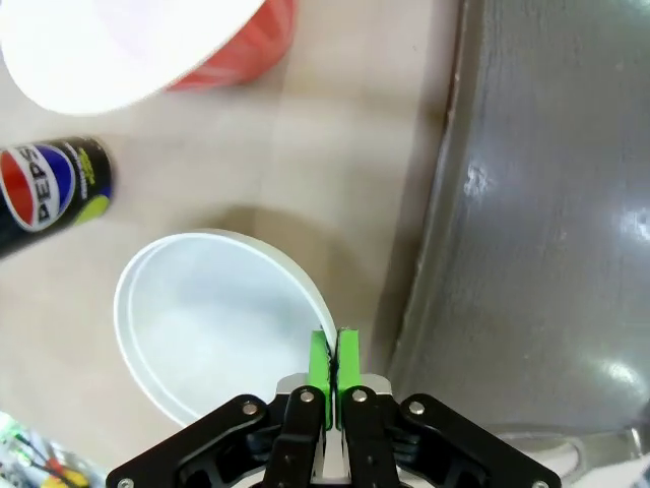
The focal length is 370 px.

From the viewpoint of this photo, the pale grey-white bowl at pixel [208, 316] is 17.0 centimetres away.
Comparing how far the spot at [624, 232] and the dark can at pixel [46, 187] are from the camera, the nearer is the dark can at pixel [46, 187].
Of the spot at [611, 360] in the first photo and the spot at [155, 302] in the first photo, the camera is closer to the spot at [155, 302] in the first photo.
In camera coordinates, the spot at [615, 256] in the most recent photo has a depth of 17.1 centimetres.
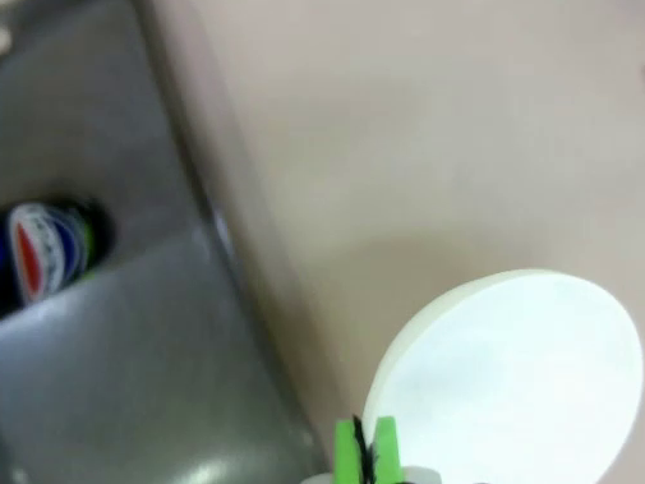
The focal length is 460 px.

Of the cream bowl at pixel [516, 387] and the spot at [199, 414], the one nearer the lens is the cream bowl at pixel [516, 387].
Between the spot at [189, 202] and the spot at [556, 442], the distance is 20.7 centimetres.
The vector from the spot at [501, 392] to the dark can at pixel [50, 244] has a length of 19.5 centimetres.
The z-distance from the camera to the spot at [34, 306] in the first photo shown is 21.9 centimetres.
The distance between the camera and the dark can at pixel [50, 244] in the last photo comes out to 18.4 centimetres.
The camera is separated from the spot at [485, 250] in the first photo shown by 17.6 centimetres.
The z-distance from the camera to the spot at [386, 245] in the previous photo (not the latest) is 18.3 centimetres.
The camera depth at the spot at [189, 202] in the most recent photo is 24.1 centimetres.
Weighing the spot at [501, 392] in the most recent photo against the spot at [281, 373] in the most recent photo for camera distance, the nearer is the spot at [501, 392] in the most recent photo.
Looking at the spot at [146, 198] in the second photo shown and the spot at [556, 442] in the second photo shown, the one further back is the spot at [146, 198] in the second photo shown.
